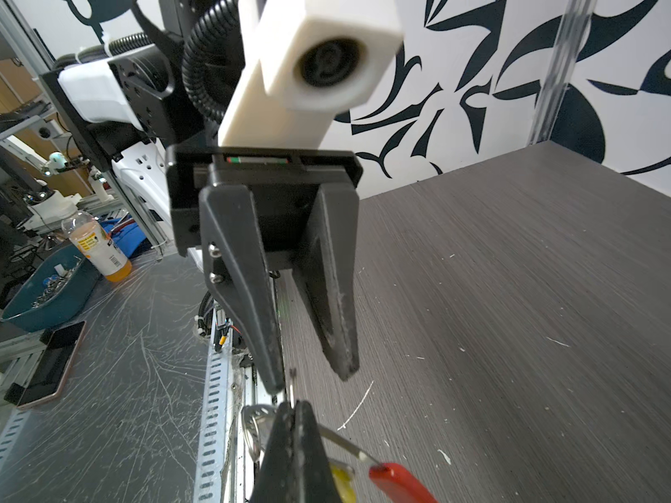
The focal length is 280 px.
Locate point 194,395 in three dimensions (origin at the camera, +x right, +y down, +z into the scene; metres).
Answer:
(-0.222, 0.212, 0.412)

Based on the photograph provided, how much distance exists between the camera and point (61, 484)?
33.9cm

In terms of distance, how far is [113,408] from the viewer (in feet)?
1.342

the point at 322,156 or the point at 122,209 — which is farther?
the point at 122,209

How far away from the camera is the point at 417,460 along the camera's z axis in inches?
13.36

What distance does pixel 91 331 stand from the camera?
530 mm

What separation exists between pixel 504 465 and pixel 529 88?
0.757 meters

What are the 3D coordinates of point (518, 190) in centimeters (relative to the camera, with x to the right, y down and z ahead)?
(37.4, -11.8, 65.5)

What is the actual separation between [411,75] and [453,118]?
16.1 centimetres

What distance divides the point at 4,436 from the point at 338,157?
695 millimetres

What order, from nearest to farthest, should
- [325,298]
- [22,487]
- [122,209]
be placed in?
[325,298] → [22,487] → [122,209]

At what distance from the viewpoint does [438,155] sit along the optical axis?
0.792 metres

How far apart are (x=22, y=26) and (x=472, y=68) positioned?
87.4 centimetres

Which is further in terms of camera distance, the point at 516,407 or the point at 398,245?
the point at 398,245

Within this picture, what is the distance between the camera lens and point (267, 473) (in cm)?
6.2

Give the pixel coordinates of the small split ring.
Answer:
(254,427)

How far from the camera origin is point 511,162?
73.5cm

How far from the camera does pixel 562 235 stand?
1.811 ft
